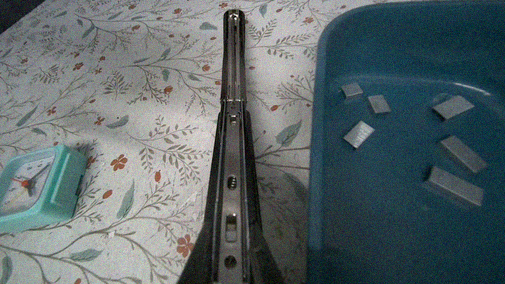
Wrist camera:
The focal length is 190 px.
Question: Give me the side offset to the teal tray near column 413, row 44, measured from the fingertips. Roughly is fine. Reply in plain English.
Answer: 153 millimetres to the right, approximately.

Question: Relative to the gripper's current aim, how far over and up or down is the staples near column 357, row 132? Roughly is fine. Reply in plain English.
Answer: Roughly 107 millimetres to the right and 8 millimetres up.

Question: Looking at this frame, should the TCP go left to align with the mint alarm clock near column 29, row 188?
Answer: Yes

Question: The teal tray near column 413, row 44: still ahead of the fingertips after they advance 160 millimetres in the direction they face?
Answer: No

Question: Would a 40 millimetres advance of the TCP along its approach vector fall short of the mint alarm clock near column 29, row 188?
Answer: Yes

